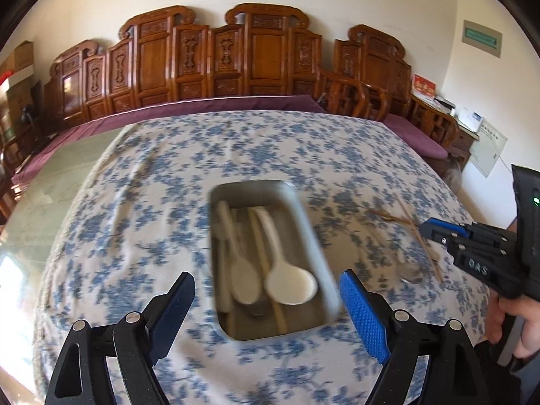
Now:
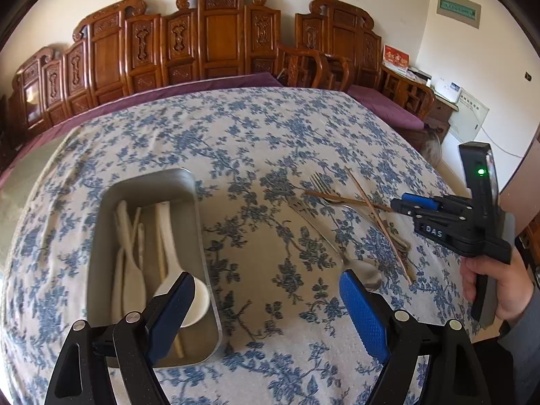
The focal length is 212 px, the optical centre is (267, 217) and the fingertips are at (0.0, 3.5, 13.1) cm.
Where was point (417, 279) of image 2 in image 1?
[444, 281]
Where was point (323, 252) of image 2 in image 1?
[382, 255]
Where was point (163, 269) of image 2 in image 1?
[265, 263]
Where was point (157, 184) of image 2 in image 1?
[256, 191]
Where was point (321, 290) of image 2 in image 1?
[383, 282]
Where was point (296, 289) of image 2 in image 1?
[367, 280]
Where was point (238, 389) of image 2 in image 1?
[330, 356]
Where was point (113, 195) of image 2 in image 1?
[215, 195]
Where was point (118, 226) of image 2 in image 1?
[219, 223]
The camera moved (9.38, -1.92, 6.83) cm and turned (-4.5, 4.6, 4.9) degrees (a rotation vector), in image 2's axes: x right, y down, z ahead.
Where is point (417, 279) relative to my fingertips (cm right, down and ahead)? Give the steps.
In image 1: (444, 281)
Lens distortion: too large to triangulate
Depth ≈ 22.0 cm
Right of the camera ≈ 19.8 cm
Down from the camera ≈ 8.3 cm
Offset = (right, down, depth) − fingertips = (19.8, 8.3, 22.0) − (0.0, 3.5, 13.1) = (19.8, 4.8, 8.9) cm
If I closed now, would that point be between the fingertips? no
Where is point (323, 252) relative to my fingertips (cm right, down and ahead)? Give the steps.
In image 1: (382, 255)
Lens distortion: too large to triangulate
Depth ≈ 23.8 cm
Right of the camera ≈ 6.5 cm
Down from the camera ≈ 4.1 cm
Offset = (right, down, depth) − fingertips = (6.5, 4.1, 23.8) − (0.0, 3.5, 13.1) = (6.5, 0.6, 10.7) cm
If I closed now, would that point be between the fingertips? no
